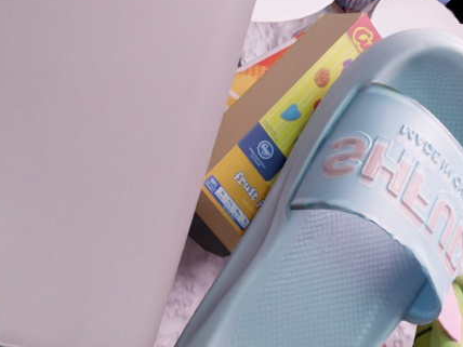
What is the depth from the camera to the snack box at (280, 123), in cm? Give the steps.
Edges: (357, 13), (196, 243)
True size across the line of sight ~ 14.8 cm
Size in pixels = sqrt((357 - 196)**2 + (243 - 13)**2) = 281 px
Focal length ~ 990 px
Depth = focal length * true size / size in pixels = 990 * 14.8 / 281 = 52.1 cm
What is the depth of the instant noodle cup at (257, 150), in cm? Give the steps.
Edges: (333, 17), (199, 244)
True size across the line of sight ~ 16.0 cm
Size in pixels = sqrt((333 - 199)**2 + (244 - 17)**2) = 264 px
Depth = focal length * true size / size in pixels = 990 * 16.0 / 264 = 60.0 cm
